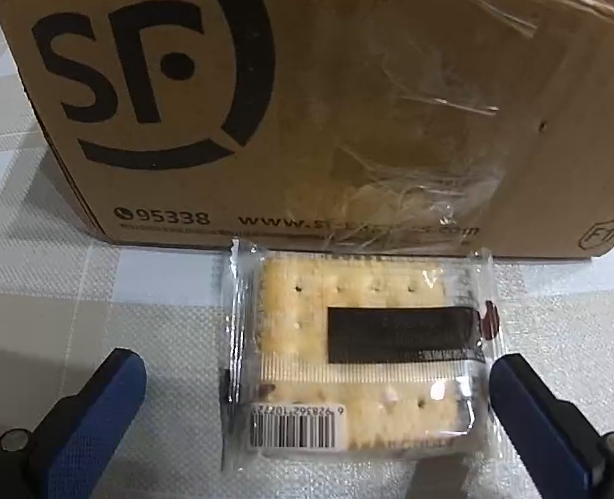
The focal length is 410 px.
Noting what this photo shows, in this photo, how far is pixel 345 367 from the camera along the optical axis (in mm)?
135

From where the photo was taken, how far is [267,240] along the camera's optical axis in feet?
0.54

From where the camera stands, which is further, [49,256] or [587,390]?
[49,256]

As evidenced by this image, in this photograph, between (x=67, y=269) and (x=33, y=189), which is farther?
(x=33, y=189)

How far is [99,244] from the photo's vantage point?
0.17m

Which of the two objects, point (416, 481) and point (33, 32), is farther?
point (416, 481)

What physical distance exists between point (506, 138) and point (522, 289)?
0.289 ft

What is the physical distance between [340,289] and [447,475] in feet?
0.27

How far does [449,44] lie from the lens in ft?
0.27

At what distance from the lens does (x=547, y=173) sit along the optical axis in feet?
0.40

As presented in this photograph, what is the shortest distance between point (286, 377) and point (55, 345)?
0.327 ft

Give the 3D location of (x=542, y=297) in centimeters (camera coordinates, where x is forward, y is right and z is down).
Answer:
(16.8, 10.9, 2.3)

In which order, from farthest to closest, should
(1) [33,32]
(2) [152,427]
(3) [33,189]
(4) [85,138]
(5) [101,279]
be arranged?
1. (3) [33,189]
2. (5) [101,279]
3. (2) [152,427]
4. (4) [85,138]
5. (1) [33,32]

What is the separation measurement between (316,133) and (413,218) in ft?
0.18

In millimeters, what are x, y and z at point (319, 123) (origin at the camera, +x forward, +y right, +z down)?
(109, 3, -34)

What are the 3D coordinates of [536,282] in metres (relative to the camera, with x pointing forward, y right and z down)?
(0.172, 0.108, 0.016)

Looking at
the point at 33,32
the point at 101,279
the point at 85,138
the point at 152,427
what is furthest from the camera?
the point at 101,279

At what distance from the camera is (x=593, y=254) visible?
17.2 cm

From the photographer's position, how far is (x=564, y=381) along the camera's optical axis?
0.484 ft

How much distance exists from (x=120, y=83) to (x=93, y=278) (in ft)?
0.33

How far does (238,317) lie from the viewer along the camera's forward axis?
0.16 m

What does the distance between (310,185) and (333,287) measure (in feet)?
0.13

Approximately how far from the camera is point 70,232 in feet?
0.57
